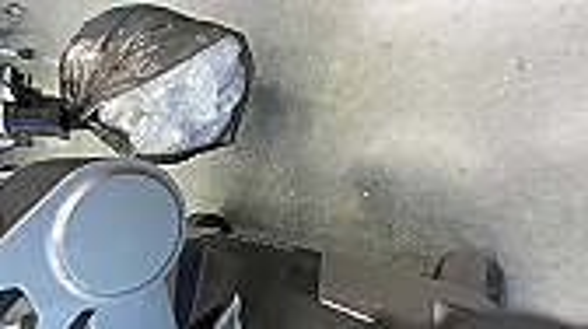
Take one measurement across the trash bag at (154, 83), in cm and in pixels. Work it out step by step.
Real span ≈ 29.2 cm
Endpoints: (63, 61), (242, 106)
Span in the image = √((242 − 63)² + (106 − 61)²) = 185 px
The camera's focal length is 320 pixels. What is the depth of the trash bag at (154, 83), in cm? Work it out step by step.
Distance = focal length × real span / span in the image = 320 × 29.2 / 185 = 50.5 cm
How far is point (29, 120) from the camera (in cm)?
52.1
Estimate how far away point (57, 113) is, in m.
0.523
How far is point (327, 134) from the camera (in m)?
0.634
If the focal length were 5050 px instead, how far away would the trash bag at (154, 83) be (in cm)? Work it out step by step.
Distance = focal length × real span / span in the image = 5050 × 29.2 / 185 = 797.1 cm
